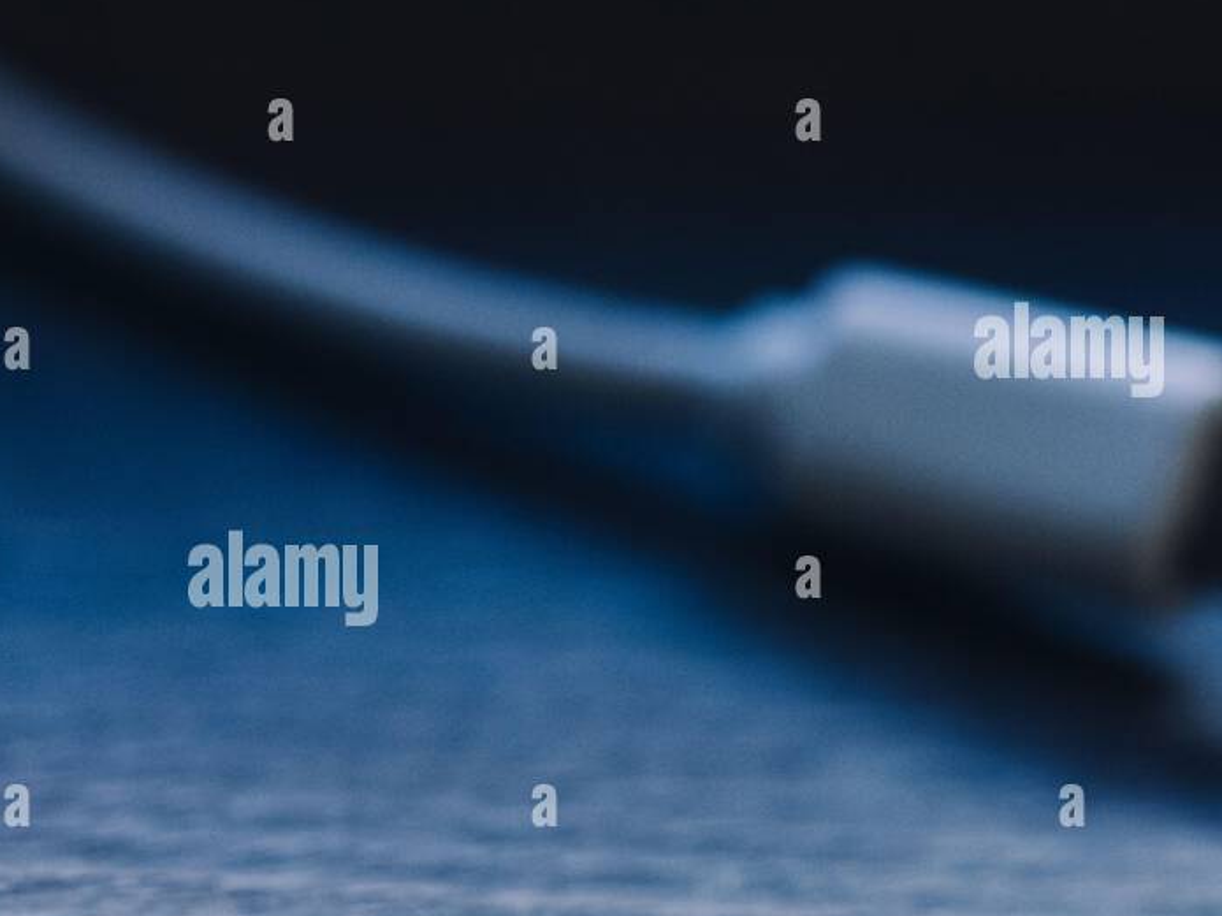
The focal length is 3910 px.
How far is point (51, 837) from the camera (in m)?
0.131
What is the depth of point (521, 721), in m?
0.144
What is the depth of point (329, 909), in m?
0.128
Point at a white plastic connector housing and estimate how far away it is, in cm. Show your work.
Pixel: (989, 436)
Edge pixels: (755, 373), (1203, 482)
Apparent size = sqrt((1203 - 755)**2 + (482 - 373)**2) = 461 px
Actual size ~ 1.8 cm
Distance from the camera = focal length * actual size / apparent size = 3910 * 1.8 / 461 = 15.3 cm
